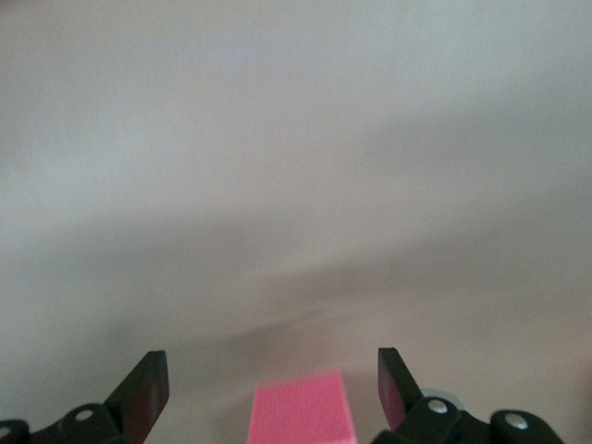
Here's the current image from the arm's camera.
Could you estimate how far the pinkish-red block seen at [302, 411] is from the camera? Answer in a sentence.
The pinkish-red block seen at [302, 411] appears at a camera distance of 18.5 centimeters.
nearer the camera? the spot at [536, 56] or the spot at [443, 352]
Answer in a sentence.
In the comparison between the spot at [536, 56] and the spot at [443, 352], the closer to the camera is the spot at [536, 56].
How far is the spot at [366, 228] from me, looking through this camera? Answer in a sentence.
As far as I can tell, the spot at [366, 228] is 22.1 centimeters from the camera.
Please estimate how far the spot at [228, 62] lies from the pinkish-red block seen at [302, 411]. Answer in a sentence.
The distance separating the spot at [228, 62] and the pinkish-red block seen at [302, 411] is roughly 19.1 centimeters.
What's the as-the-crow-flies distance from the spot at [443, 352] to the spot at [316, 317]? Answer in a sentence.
The Euclidean distance from the spot at [443, 352] to the spot at [316, 317] measures 9.2 centimeters.
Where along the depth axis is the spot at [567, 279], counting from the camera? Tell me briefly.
The spot at [567, 279] sits 23.1 centimeters from the camera.
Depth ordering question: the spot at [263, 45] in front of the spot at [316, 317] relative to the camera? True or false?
true
